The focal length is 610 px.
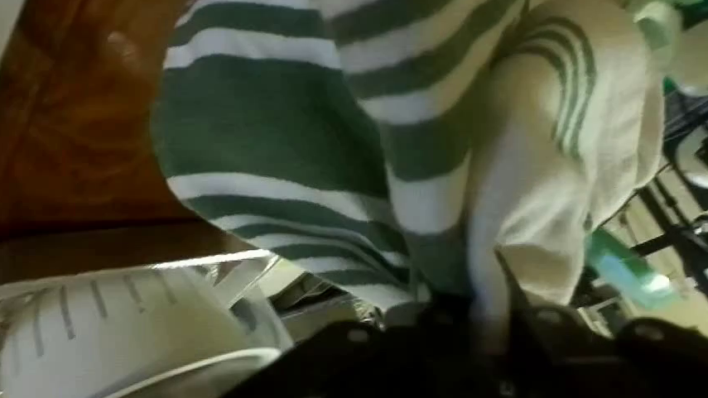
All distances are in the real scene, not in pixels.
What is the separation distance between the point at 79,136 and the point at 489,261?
0.381 m

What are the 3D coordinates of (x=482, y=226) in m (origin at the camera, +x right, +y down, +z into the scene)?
(0.028, 0.006, 0.134)

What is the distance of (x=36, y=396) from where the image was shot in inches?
17.49

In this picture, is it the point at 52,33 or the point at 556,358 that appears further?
the point at 52,33

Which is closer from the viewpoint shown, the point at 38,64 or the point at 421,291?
the point at 421,291

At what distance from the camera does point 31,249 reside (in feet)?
1.652

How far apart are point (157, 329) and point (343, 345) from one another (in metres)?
0.397

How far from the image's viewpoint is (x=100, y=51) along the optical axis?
37.4cm

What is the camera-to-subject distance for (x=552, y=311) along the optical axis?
12.8 centimetres

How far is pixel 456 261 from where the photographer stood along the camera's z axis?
13.7cm

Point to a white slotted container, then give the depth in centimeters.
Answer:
(113, 333), 46.7 centimeters

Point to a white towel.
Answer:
[395,110]

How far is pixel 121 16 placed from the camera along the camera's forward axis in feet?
1.170

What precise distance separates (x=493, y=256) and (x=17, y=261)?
0.468 m

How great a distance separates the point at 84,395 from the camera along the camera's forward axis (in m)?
0.430

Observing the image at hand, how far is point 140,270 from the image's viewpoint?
530 mm

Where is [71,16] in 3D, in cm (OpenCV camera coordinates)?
(-15.9, -10.3, 34.6)

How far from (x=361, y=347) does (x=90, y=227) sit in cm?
49.1

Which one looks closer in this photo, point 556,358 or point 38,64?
point 556,358
